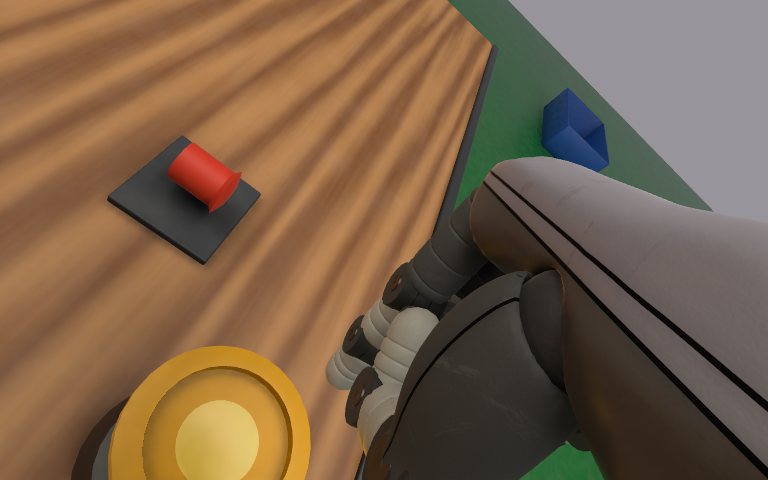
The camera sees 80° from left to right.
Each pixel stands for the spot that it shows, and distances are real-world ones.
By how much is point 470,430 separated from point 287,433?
0.689 feet

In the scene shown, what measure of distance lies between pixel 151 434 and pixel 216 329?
148 millimetres

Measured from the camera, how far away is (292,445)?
0.252 meters

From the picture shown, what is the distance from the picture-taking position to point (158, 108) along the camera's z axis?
1.437 ft

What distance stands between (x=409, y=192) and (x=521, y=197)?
0.515 metres

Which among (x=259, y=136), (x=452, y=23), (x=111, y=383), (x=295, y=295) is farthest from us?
(x=452, y=23)

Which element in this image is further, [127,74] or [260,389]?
[127,74]

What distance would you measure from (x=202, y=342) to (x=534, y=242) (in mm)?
327

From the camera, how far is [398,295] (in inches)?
5.51

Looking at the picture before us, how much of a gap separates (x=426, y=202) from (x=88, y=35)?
16.21 inches

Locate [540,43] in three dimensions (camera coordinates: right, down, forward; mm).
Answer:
(1501, -1884, 4397)

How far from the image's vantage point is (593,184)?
0.089 metres

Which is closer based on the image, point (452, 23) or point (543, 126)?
point (452, 23)

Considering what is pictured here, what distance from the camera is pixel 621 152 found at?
420.7 cm

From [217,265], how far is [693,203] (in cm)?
567.7

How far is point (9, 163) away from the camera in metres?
0.336

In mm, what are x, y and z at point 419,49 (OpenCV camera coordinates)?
(66, -353, 849)

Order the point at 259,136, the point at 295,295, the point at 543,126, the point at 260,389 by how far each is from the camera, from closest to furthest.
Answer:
the point at 260,389 → the point at 295,295 → the point at 259,136 → the point at 543,126

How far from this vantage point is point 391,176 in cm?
60.5

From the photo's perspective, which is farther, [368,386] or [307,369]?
[307,369]

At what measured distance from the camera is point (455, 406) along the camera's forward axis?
0.078m

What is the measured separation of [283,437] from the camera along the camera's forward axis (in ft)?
0.846

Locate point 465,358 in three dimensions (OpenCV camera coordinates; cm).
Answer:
(1.4, 2.0, 7.8)
